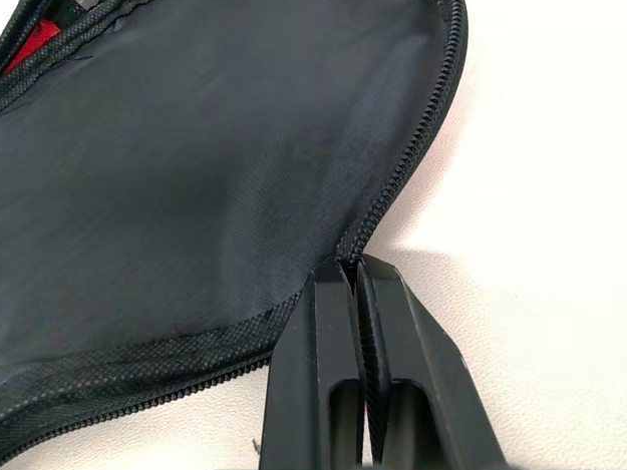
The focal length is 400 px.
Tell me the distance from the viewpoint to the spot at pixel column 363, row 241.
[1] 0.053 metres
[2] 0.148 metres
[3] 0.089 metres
3
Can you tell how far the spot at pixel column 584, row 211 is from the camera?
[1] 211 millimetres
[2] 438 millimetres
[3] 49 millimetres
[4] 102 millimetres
4
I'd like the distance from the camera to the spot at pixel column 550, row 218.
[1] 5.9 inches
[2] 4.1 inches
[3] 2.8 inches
2
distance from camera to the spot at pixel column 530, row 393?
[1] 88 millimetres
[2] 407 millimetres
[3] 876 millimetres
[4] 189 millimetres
1
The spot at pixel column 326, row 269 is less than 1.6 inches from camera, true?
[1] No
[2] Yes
1
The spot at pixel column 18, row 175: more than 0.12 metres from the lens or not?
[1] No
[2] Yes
2
